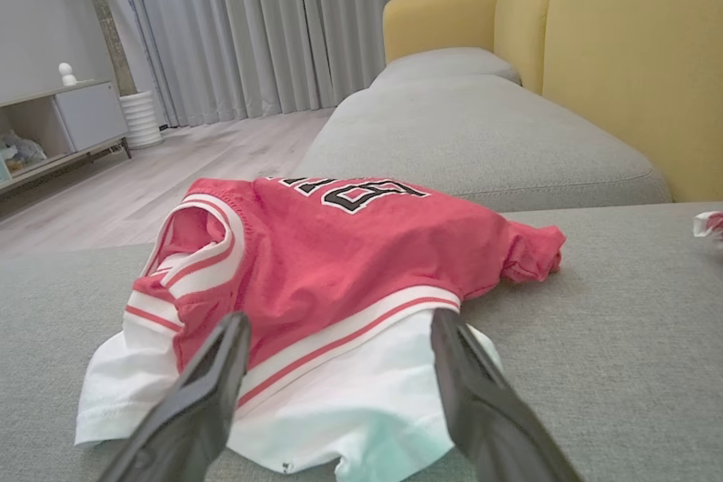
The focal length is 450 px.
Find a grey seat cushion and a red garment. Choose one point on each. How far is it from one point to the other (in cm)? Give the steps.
Grey seat cushion: pixel (461, 135), depth ≈ 72.3 cm
Red garment: pixel (331, 256), depth ≈ 25.8 cm
Offset in the image plane ≈ 30.8 cm
Depth offset = 72.3 − 25.8 = 46.5 cm
Straight-line distance = √(offset in the image plane² + depth offset²) = √(30.8² + 46.5²) = 55.8 cm
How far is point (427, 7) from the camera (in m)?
2.46
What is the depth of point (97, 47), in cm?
310.7
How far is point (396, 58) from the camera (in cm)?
266.4
